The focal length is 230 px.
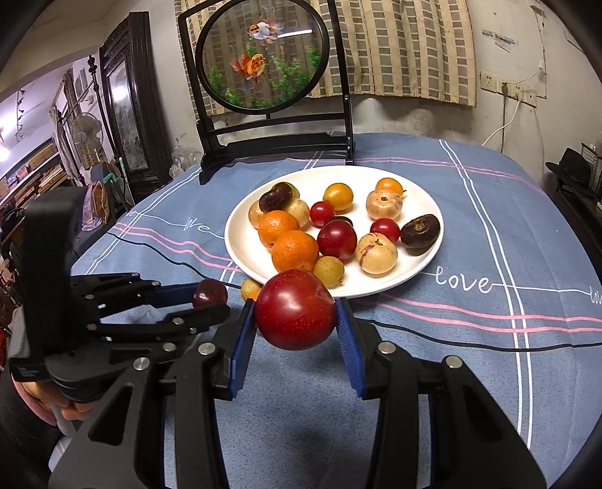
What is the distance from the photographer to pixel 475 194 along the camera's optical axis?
279mm

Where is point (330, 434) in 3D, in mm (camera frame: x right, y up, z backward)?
(22, -128, -117)

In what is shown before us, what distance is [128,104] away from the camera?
3.399 ft

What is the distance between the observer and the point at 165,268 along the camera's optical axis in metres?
0.278

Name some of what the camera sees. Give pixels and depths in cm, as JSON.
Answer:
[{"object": "round desk", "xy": [489, 211], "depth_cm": 24.5}, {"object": "framed goldfish screen", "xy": [263, 60], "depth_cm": 35.7}, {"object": "larger red plum", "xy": [296, 309], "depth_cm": 10.2}]

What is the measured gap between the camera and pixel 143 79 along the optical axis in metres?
0.951

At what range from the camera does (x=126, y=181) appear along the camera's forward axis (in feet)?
4.803

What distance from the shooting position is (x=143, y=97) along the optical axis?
3.315 ft

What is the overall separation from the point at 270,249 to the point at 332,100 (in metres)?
0.890

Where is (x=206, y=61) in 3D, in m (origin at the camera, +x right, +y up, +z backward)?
(-0.207, 0.417, -0.370)

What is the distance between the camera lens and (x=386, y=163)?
0.400 metres

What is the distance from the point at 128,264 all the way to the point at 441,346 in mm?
418

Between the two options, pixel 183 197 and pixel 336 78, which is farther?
pixel 336 78

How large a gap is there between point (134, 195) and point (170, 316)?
1.963 metres

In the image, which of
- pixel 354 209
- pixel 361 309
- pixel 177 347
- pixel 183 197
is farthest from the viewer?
pixel 183 197

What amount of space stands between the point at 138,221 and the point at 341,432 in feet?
1.576

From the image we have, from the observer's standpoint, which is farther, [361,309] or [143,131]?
[143,131]

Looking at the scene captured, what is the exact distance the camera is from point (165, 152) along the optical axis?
1.333m
